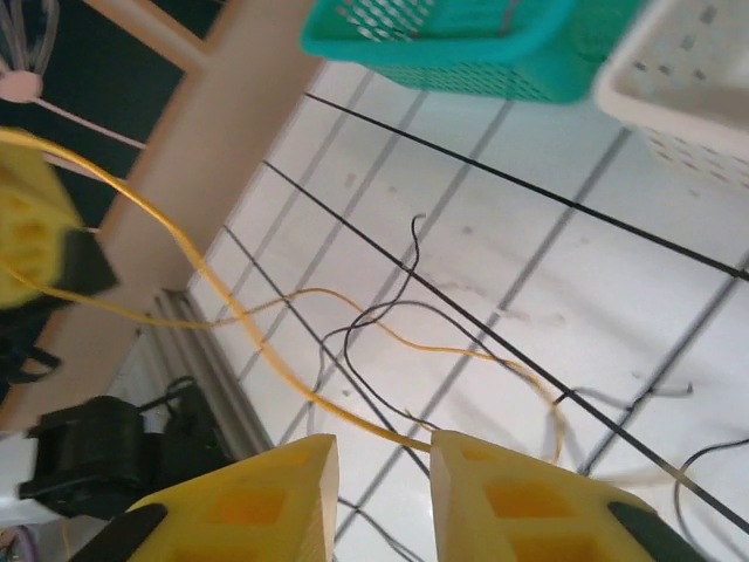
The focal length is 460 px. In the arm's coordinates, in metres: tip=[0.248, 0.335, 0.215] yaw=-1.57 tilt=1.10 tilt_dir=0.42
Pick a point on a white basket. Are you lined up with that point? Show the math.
White basket: pixel (674, 82)
Going straight down, the gripper lands at: (635, 498)
Gap right in the picture: about 0.081 m
Gap up in the picture: about 0.197 m
Picture right, in the arm's axes = (cos(yaw), sin(yaw)) = (cos(-1.57), sin(-1.57)) = (0.001, -1.000)
Picture up, in the arm's axes = (-sin(yaw), cos(yaw)) = (1.000, 0.001)
Move = gap right * picture right + gap up * picture up = 0.081 * (0.001, -1.000) + 0.197 * (1.000, 0.001) = (0.197, -0.081) m
New position = tip + move = (0.248, 0.335) + (0.197, -0.081) = (0.445, 0.254) m
Distance to move = sqrt(0.197^2 + (-0.081)^2) = 0.213 m
Lined up (within 0.02 m)? 0.213 >= 0.02, so no
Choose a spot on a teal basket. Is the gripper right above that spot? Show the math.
Teal basket: pixel (513, 49)
Going straight down, the gripper lands at: (635, 498)
Gap right in the picture: about 0.021 m (measured in the arm's xy plane; from this camera angle, the point appears left of the landing spot)
Gap up in the picture: about 0.207 m
Picture right, in the arm's axes = (cos(yaw), sin(yaw)) = (cos(-1.57), sin(-1.57)) = (0.001, -1.000)
Picture up, in the arm's axes = (-sin(yaw), cos(yaw)) = (1.000, 0.001)
Move = gap right * picture right + gap up * picture up = 0.021 * (0.001, -1.000) + 0.207 * (1.000, 0.001) = (0.207, -0.021) m
New position = tip + move = (0.248, 0.335) + (0.207, -0.021) = (0.455, 0.314) m
Distance to move = sqrt(0.207^2 + (-0.021)^2) = 0.208 m
Lined up (within 0.02 m)? 0.208 >= 0.02, so no
